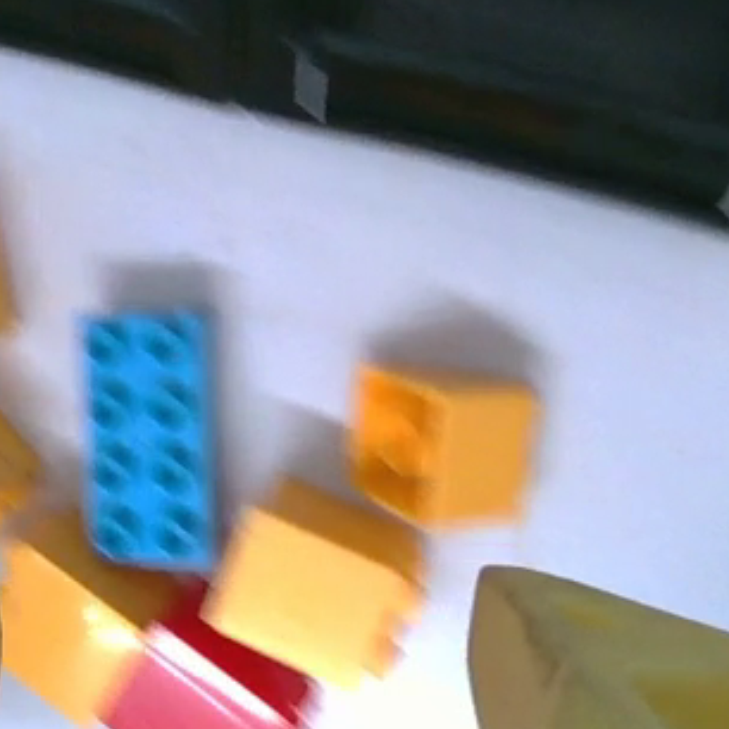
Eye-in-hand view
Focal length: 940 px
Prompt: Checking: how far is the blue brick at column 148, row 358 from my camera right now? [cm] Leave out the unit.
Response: 23.1

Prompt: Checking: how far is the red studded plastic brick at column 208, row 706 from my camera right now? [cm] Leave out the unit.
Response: 22.2

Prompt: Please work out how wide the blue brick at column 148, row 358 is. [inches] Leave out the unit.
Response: 1.2

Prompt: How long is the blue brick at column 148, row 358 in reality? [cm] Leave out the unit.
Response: 6.3

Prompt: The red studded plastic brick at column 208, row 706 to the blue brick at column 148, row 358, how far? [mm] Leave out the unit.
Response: 84

